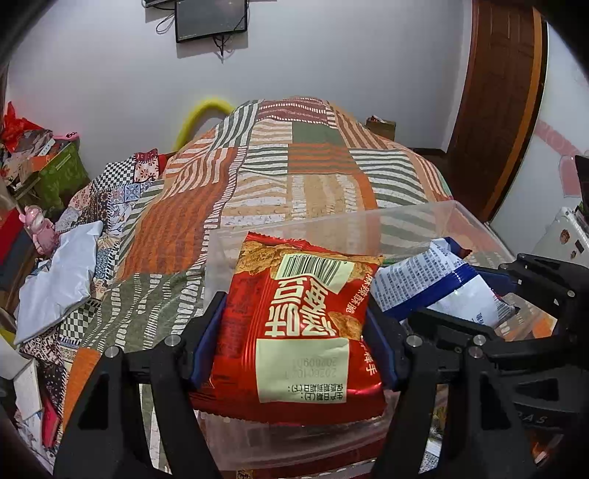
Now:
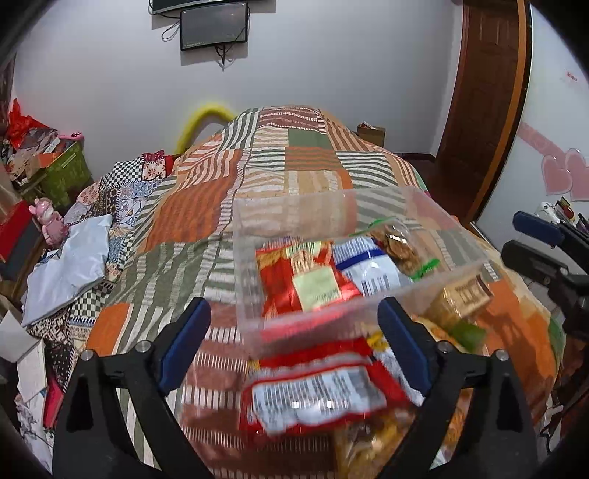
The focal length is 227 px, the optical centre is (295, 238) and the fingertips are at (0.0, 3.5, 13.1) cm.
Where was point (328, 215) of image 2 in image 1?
[344, 238]
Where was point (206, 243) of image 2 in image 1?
[185, 279]
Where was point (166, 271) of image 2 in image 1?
[140, 312]
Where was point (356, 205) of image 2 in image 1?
[380, 223]
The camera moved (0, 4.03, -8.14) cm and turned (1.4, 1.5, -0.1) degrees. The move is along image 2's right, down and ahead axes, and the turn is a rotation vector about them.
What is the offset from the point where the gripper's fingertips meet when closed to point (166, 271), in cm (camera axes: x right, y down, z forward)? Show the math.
Same point in image 1: (140, 312)
Lens distortion: too large to triangulate
Estimated depth ≈ 26.3 cm
Right of the camera ≈ -17.0 cm
Down from the camera ≈ 4.3 cm
From the fingertips = (right, down, depth) - fingertips = (-17.0, 4.3, 26.3) - (0.0, 3.5, 13.1) = (-17.0, 0.8, 13.2) cm
Between the fingers? no
